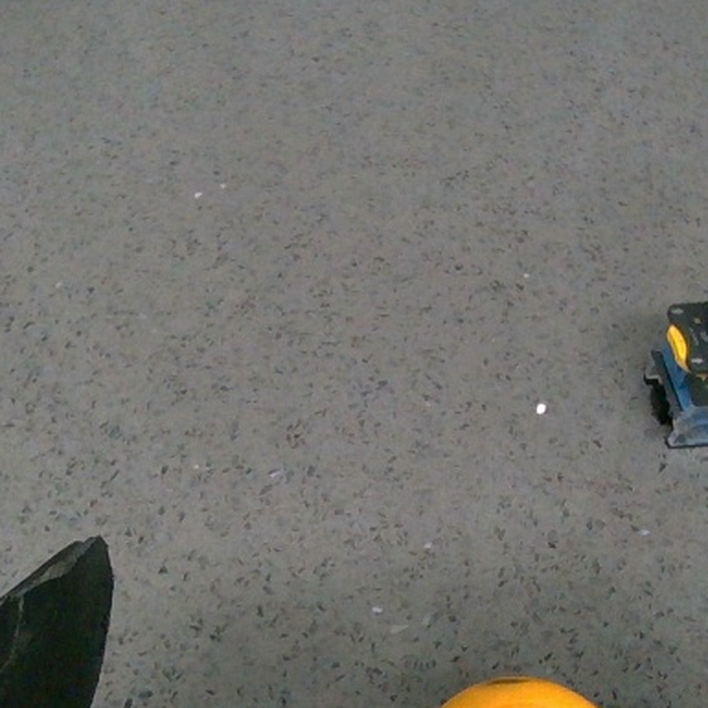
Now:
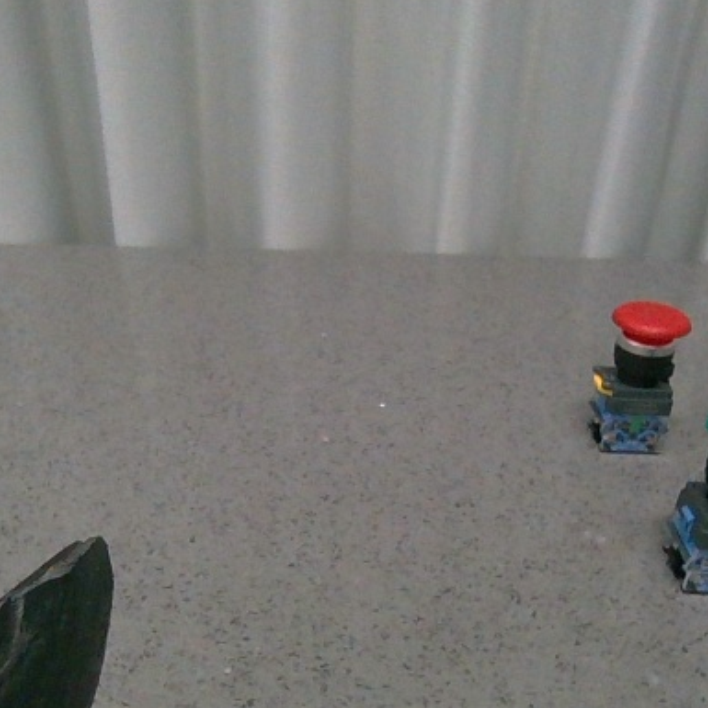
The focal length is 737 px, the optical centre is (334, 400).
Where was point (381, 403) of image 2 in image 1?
[295, 360]
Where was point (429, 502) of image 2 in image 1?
[377, 621]
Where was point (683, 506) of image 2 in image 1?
out of view
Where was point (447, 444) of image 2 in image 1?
[407, 456]
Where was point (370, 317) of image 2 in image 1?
[278, 140]
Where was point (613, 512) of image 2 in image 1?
[696, 611]
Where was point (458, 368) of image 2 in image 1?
[423, 253]
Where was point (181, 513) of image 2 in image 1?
out of view
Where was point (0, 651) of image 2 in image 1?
on the gripper
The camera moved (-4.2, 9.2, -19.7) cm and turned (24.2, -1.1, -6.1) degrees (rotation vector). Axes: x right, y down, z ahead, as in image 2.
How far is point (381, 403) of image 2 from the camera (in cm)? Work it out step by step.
Same point in image 1: (295, 360)
Lens distortion: small
Corrected for the turn = (295, 360) rotated by (-24.2, 1.1, 6.1) degrees = (294, 680)
Parallax in y = 680 − 403 = 277 px
Pixels from centre = 680 − 400 = 280 px
Depth = (focal length × move down − pixels from centre × move ahead) ÷ parallax = (737 × 9.2 − 280 × (-19.7)) ÷ 277 = (6780.4 − (-5516)) ÷ 277 = 12296.4 ÷ 277 = 44.4 cm
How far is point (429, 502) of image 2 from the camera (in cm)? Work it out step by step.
Same point in image 1: (377, 621)
Lens distortion: small
Corrected for the turn = (377, 621) rotated by (-24.2, 1.1, 6.1) degrees = (355, 1044)
Parallax in y = 1044 − 502 = 542 px
Pixels from centre = 1044 − 400 = 644 px
Depth = (focal length × move down − pixels from centre × move ahead) ÷ parallax = (737 × 9.2 − 644 × (-19.7)) ÷ 542 = (6780.4 − (-12686.8)) ÷ 542 = 19467.2 ÷ 542 = 35.9 cm
